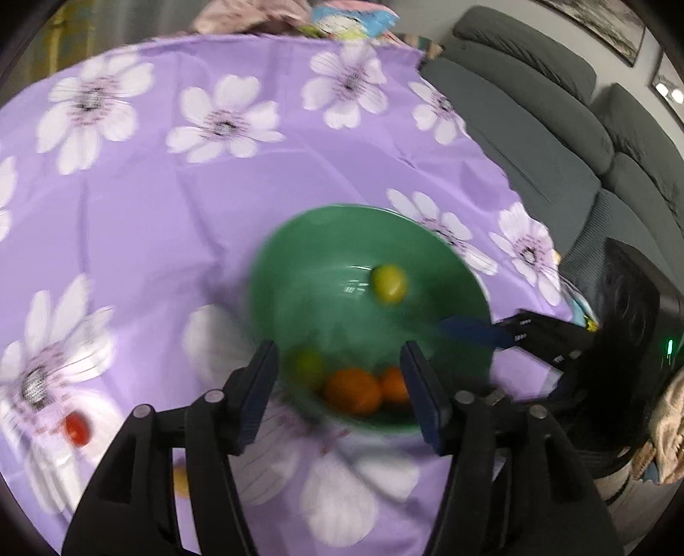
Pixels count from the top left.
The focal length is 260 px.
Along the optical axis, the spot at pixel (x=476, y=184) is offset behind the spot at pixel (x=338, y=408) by 13.9 inches.
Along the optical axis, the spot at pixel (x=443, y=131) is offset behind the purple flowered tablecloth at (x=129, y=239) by 13.5 inches.
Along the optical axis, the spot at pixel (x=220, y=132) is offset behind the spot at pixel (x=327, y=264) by 5.9 inches.
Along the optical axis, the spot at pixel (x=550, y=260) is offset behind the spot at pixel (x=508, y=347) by 12.7 inches.
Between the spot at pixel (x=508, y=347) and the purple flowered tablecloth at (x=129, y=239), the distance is 15.1 inches.
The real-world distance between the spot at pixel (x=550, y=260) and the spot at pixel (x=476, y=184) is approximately 10.1 inches.
